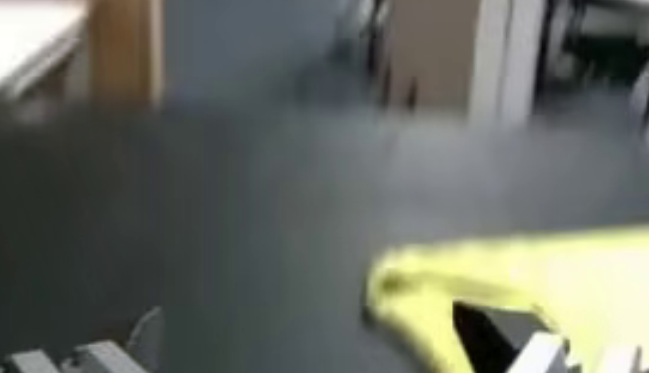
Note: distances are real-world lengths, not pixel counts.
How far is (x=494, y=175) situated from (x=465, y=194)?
45mm

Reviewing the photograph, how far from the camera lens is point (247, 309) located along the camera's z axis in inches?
17.14

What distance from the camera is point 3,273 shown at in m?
0.447

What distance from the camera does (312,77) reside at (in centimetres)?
368.6

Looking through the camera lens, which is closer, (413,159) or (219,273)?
(219,273)

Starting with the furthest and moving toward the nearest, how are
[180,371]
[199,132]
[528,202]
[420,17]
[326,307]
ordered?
[420,17] → [199,132] → [528,202] → [326,307] → [180,371]

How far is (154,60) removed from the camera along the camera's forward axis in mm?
1208

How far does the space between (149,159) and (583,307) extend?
13.39 inches

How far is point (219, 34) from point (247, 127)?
147.04 inches

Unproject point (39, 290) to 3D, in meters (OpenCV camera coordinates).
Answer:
(-0.160, 0.058, 0.435)

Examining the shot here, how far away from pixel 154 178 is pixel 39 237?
115 millimetres

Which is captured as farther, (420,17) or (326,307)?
(420,17)

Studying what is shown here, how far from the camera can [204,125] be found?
0.690 meters

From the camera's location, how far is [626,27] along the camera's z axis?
4.097 m

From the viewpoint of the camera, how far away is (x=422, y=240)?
20.57 inches

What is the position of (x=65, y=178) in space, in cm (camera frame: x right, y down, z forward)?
(-19.2, -0.6, 57.2)

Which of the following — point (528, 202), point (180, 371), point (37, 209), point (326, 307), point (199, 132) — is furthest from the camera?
point (199, 132)

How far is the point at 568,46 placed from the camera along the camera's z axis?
13.871 ft

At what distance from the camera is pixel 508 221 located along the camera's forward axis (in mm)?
559

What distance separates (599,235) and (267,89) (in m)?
3.004

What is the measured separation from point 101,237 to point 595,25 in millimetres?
4083

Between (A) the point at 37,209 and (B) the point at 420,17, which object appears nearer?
(A) the point at 37,209

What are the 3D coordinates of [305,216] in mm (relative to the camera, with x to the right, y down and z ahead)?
(-14, 20, 544)
